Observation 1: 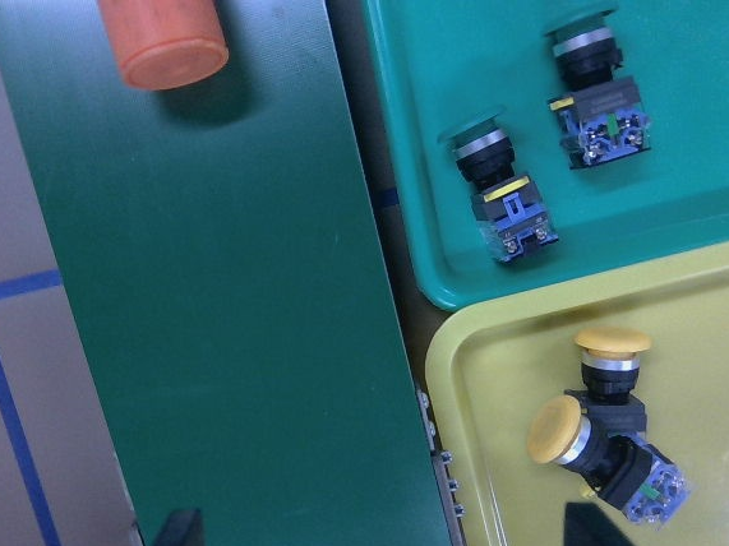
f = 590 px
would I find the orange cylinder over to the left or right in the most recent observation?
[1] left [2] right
[1] left

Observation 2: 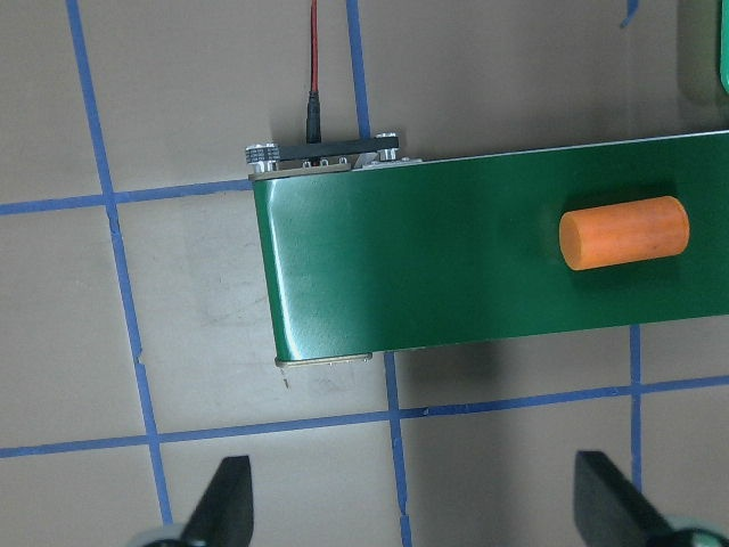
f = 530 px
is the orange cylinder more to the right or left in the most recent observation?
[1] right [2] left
[1] right

